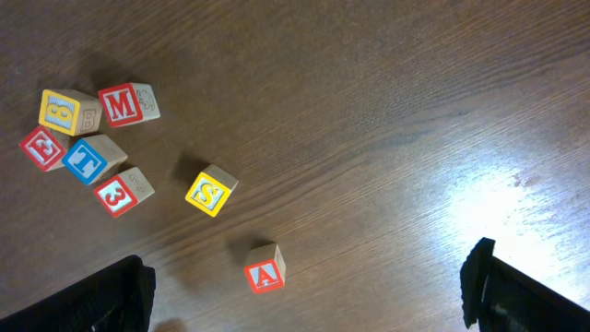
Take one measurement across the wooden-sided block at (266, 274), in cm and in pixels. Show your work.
Physical size ~ 4.0 cm
Endpoints: (259, 248), (271, 290)
Size in the image = sqrt((271 - 259)**2 + (290 - 248)**2) = 44 px
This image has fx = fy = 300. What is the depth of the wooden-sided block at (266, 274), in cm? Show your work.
Distance = focal length * physical size / size in the image = 300 * 4.0 / 44 = 27.3 cm
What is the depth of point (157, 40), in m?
0.258
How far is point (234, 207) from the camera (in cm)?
29.1
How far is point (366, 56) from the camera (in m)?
0.256
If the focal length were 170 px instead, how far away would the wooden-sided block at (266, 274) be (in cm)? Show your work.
Distance = focal length * physical size / size in the image = 170 * 4.0 / 44 = 15.5 cm
